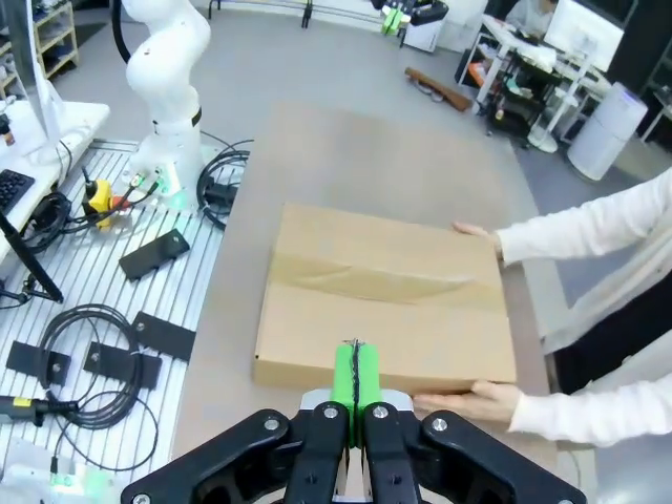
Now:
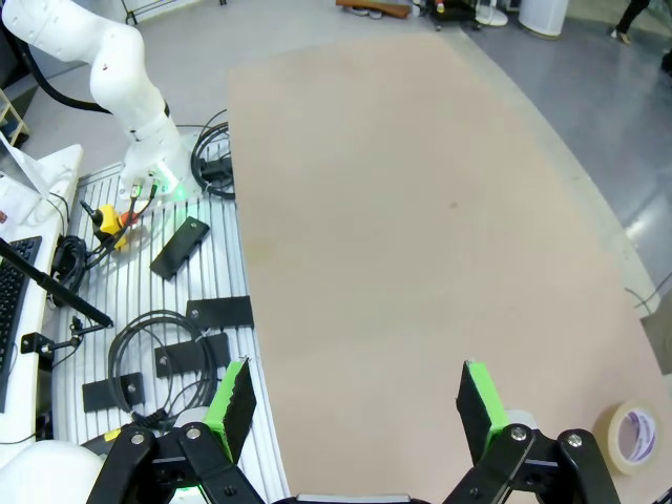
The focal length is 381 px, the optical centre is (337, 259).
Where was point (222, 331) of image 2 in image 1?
[158, 355]
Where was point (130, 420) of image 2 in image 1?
[43, 397]
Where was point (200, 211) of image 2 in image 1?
[187, 228]
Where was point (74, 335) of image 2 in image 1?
[23, 291]
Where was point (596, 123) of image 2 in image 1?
[601, 278]
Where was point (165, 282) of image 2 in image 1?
[126, 282]
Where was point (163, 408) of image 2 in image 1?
[77, 401]
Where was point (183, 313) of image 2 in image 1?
[130, 321]
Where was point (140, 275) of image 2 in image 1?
[107, 264]
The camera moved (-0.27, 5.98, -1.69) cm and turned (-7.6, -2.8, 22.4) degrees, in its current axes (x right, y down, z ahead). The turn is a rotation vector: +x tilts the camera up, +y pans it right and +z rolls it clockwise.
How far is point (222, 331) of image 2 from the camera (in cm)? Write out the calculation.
Same point in image 1: (158, 355)
Lens distortion: too large to triangulate
Estimated depth ≈ 67.9 cm
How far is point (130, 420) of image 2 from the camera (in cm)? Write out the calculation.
Same point in image 1: (43, 397)
Lens distortion: too large to triangulate
Estimated depth ≈ 59.1 cm
